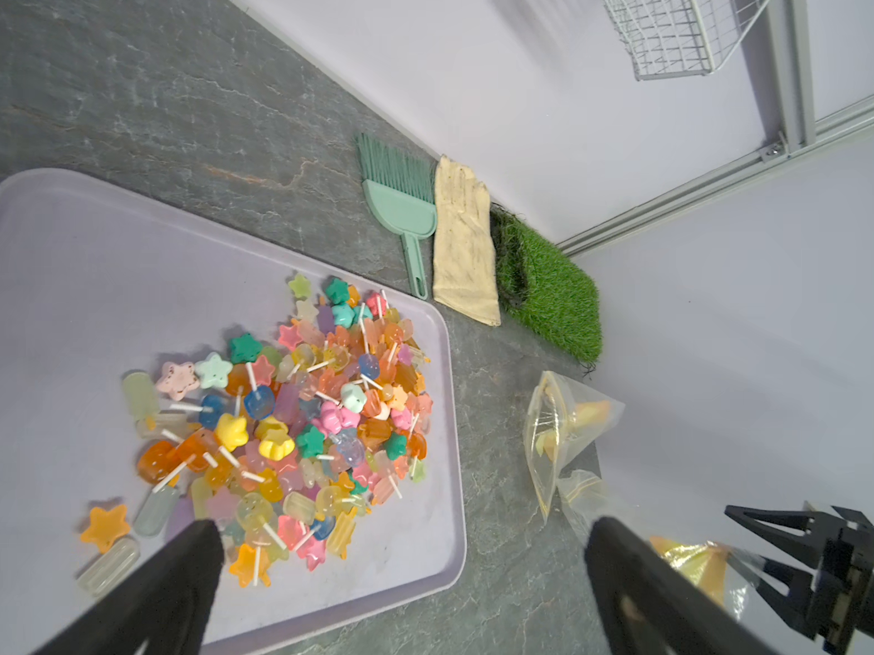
### Camera view: the lilac tray at pixel (30,323) left or right of the gripper?
left

### Tell me the distance from the viewpoint to the lilac tray at pixel (30,323).
20.9 cm

